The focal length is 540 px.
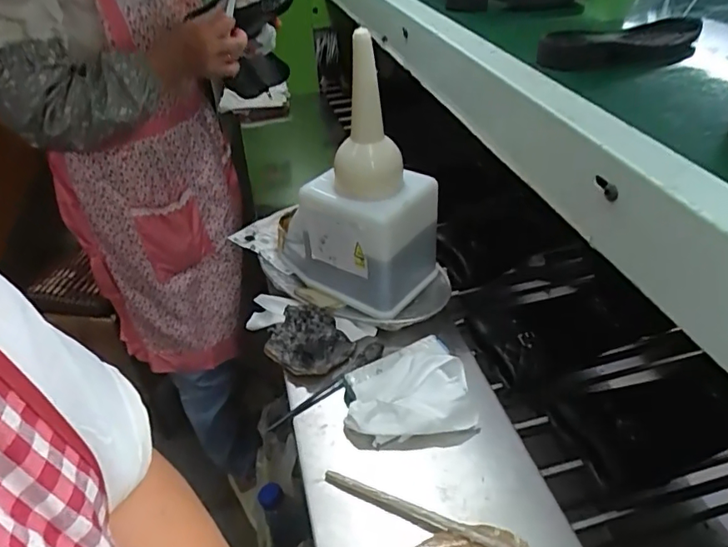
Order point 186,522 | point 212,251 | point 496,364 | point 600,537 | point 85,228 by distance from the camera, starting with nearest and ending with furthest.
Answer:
1. point 186,522
2. point 496,364
3. point 600,537
4. point 85,228
5. point 212,251

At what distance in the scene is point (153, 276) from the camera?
103.9cm

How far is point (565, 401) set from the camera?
642 mm

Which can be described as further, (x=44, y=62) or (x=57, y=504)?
(x=44, y=62)

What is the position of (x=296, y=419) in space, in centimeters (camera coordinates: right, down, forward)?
(-7.8, 17.1, 62.9)

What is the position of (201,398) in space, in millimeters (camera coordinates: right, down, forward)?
(-363, 281, 1209)

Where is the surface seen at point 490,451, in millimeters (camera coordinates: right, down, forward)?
(141, 198, 600)

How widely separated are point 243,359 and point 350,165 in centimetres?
77.2

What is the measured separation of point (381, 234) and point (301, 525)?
0.510 metres

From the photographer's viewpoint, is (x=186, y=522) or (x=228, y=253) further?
(x=228, y=253)

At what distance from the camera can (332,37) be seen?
143.9cm

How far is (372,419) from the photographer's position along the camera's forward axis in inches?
23.50

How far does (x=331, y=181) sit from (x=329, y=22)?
34.36 inches

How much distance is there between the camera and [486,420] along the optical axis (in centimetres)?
62.6

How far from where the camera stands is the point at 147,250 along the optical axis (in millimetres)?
1008

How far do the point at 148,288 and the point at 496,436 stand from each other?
2.418 feet

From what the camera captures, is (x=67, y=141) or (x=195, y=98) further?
(x=195, y=98)

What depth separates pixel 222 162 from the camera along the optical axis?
1095 mm

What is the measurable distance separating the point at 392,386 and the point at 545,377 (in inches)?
7.55

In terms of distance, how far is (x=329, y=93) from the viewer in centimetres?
143.6

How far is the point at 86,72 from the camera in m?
0.789

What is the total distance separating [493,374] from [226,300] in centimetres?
63.8

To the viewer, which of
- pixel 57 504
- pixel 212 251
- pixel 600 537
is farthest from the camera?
pixel 212 251
